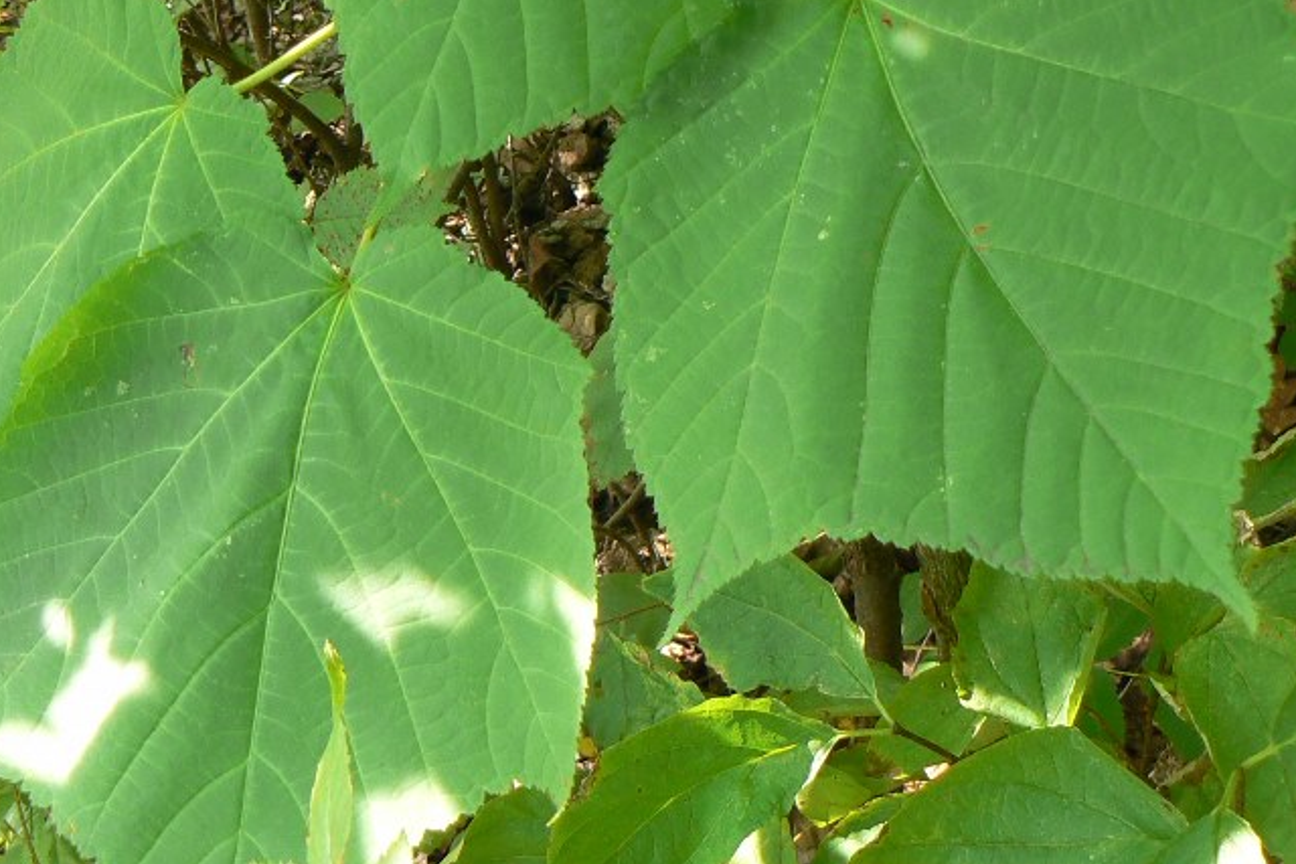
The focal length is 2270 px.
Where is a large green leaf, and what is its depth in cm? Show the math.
Location: (973, 245)
Edges: (655, 490), (1276, 5)
Span in pixels = sqrt((1276 - 655)^2 + (490 - 5)^2) = 788 px
Actual span ≈ 15.6 cm
Distance = focal length * actual span / span in pixels = 2270 * 15.6 / 788 = 44.9 cm
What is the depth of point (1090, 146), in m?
0.446
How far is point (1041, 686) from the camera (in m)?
0.552
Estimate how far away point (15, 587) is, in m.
0.503
